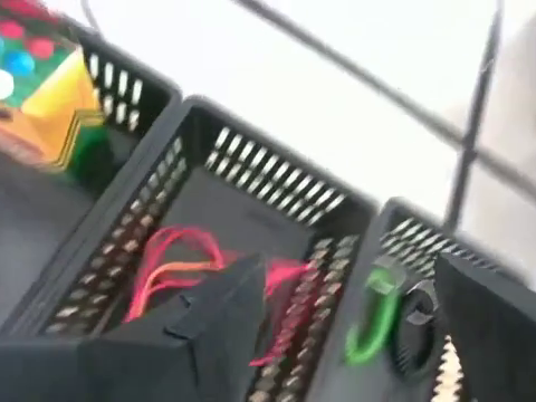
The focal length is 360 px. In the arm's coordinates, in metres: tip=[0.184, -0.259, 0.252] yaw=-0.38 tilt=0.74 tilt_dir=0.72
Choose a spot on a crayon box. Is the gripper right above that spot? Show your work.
Crayon box: pixel (36, 91)
Where the gripper would land: (265, 285)
Error right in the picture ≈ -0.094 m
Error up in the picture ≈ 0.046 m
Picture right, in the arm's axes = (cos(yaw), sin(yaw)) = (cos(-0.38), sin(-0.38)) = (0.929, -0.371)
Picture up, in the arm's axes = (-sin(yaw), cos(yaw)) = (0.371, 0.929)
Move = error right × picture right + error up × picture up = -0.094 × (0.929, -0.371) + 0.046 × (0.371, 0.929) = (-0.070, 0.078) m
New position = tip + move = (0.184, -0.259) + (-0.070, 0.078) = (0.114, -0.181) m
Length of the move = √((-0.070)² + 0.078²) = 0.105 m
Lined up (within 0.02 m)? 0.105 ≥ 0.02, so no
